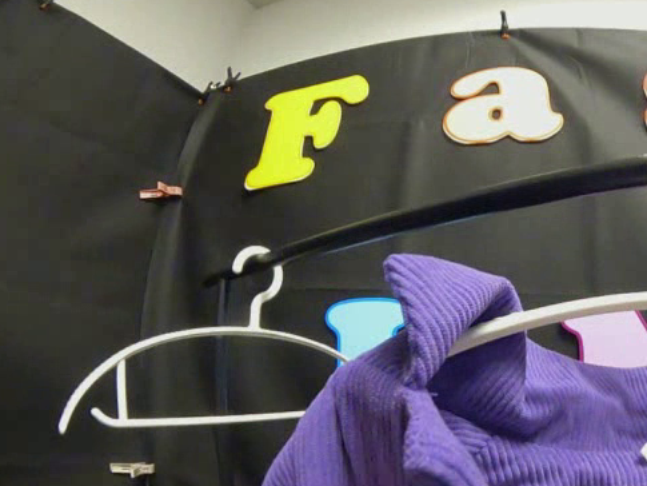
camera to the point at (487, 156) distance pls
Roughly 0.743 metres.
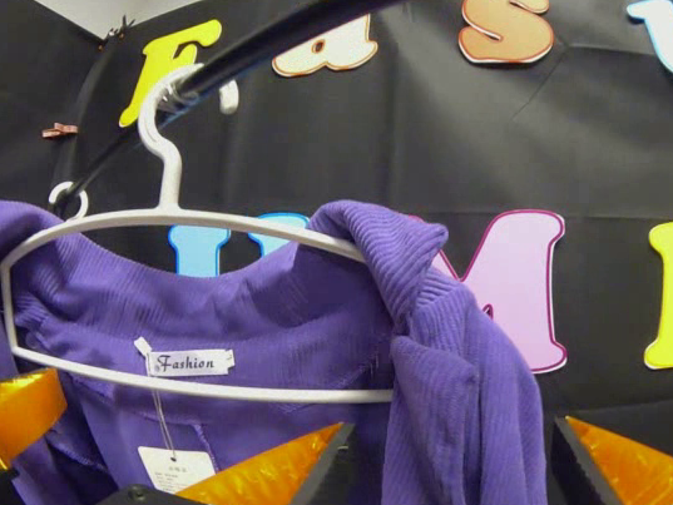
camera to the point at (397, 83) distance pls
Roughly 0.701 metres.
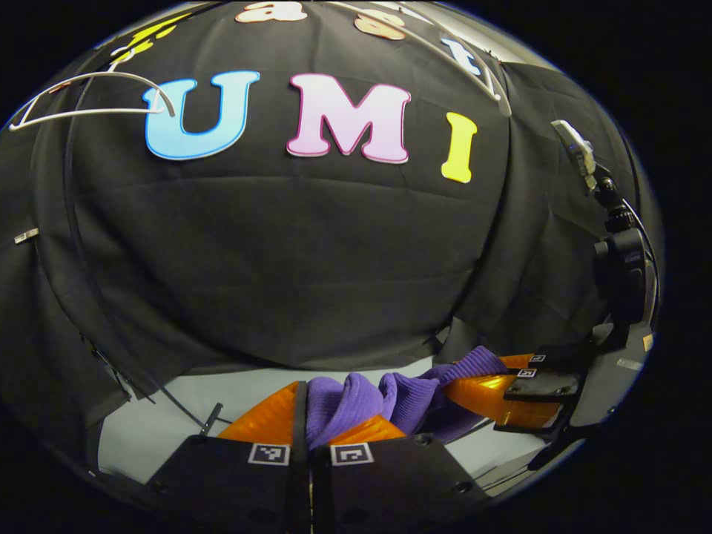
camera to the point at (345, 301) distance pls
Roughly 0.733 metres.
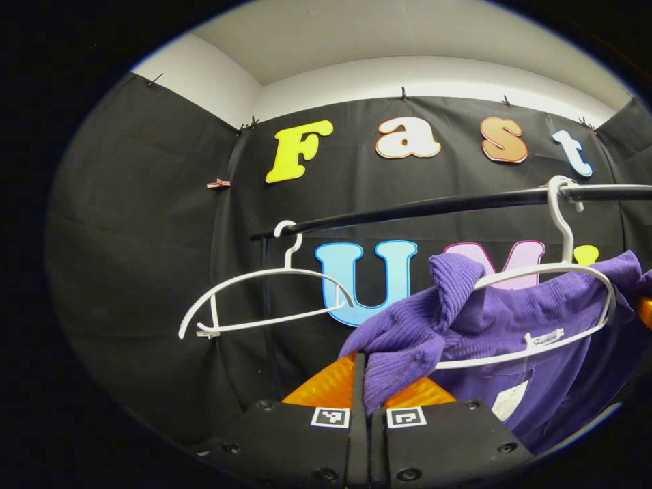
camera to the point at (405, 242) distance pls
Roughly 0.613 metres.
